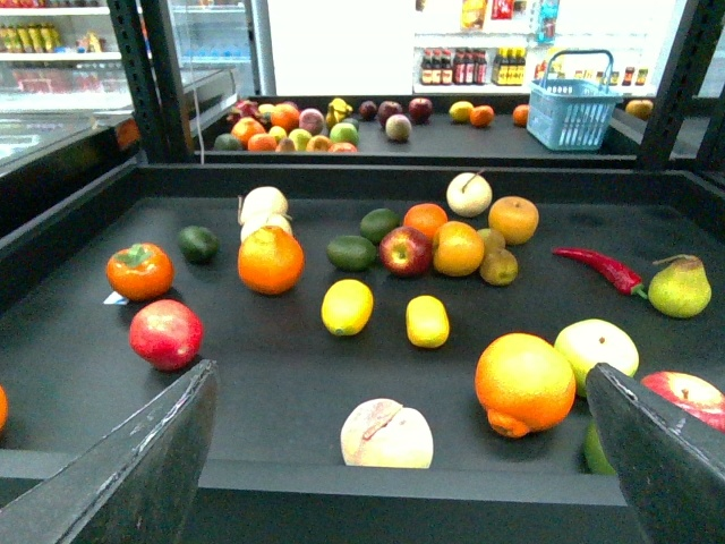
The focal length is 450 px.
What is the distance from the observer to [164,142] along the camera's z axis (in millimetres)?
1412

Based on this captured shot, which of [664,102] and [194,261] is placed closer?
[194,261]

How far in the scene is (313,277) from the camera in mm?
729

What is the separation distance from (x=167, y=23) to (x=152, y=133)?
31.1 centimetres

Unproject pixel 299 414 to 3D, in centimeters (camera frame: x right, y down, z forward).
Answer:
(-6.8, 14.8, 48.9)

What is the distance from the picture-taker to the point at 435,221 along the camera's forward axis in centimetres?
77.4

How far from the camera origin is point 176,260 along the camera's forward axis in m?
0.778

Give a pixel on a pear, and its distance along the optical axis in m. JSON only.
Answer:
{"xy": [679, 286], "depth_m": 0.615}

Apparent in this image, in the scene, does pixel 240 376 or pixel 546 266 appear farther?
pixel 546 266

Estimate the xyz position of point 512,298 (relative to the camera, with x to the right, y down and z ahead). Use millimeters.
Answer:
(225, 31, 675)

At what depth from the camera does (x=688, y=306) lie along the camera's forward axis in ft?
1.987

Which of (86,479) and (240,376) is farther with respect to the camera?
(240,376)

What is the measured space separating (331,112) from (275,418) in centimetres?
126.1

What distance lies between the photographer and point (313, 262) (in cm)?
76.8

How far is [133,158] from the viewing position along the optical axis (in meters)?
1.354

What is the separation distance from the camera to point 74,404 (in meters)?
0.502

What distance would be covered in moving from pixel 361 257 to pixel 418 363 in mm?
225

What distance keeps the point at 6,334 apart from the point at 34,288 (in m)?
0.117
